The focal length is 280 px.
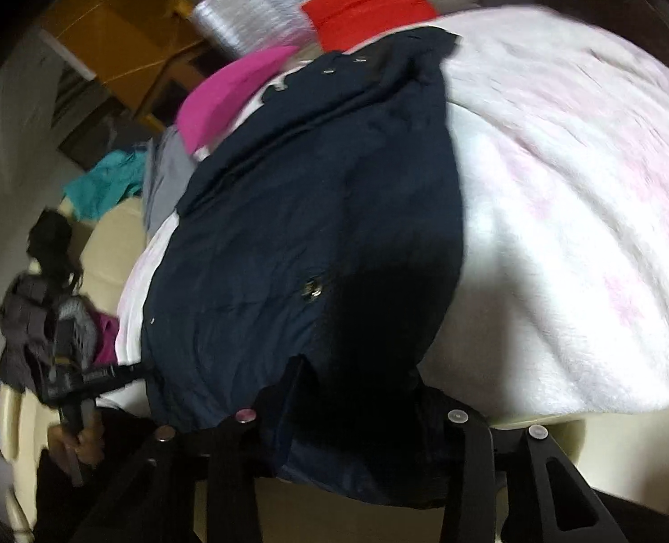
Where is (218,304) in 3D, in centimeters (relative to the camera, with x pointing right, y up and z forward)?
(-9.3, -2.5, 20.8)

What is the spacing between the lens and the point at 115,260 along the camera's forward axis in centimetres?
70.3

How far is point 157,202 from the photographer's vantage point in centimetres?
77.0

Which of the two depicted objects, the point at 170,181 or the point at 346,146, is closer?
the point at 346,146

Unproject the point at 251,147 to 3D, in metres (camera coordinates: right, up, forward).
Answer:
(-0.099, 0.147, 0.295)

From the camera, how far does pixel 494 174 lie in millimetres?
130

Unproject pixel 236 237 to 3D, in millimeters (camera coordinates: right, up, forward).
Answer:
(-86, 31, 232)

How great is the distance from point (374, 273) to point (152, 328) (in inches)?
12.74

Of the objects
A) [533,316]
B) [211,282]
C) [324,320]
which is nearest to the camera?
[533,316]

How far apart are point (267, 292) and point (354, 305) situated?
2.65 inches

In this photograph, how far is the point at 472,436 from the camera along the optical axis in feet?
0.192

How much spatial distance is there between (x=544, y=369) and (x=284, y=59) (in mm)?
840

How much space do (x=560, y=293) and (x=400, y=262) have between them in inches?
3.11

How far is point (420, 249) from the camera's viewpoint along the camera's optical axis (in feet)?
0.400

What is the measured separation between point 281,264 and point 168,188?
2.733 ft

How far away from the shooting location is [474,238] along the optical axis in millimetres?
125

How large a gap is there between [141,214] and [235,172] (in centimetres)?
73.2

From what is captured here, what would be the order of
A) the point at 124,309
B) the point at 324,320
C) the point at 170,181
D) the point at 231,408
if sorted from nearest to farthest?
the point at 324,320
the point at 231,408
the point at 124,309
the point at 170,181

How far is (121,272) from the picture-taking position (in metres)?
0.705

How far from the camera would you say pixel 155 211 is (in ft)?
2.524

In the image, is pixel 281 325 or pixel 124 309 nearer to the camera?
pixel 281 325

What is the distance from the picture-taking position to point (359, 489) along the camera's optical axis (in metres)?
0.096

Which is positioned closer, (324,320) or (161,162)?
(324,320)
